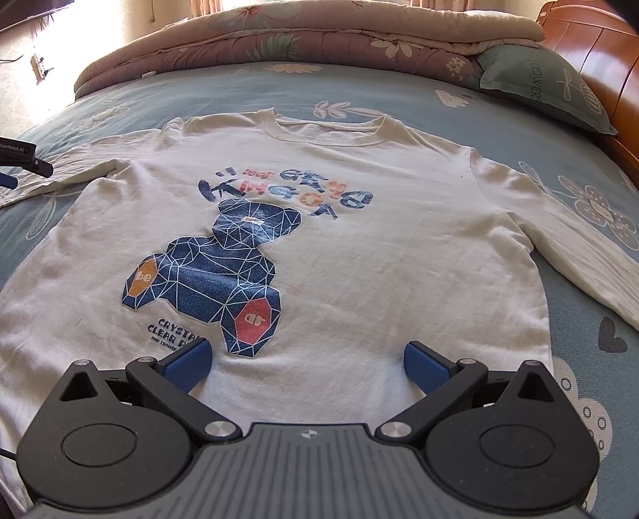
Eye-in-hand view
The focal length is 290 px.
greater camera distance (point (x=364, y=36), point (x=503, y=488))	point (x=364, y=36)
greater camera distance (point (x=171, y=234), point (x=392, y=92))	point (x=392, y=92)
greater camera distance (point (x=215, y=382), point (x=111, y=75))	point (x=111, y=75)
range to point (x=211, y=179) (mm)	255
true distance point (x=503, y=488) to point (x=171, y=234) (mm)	224
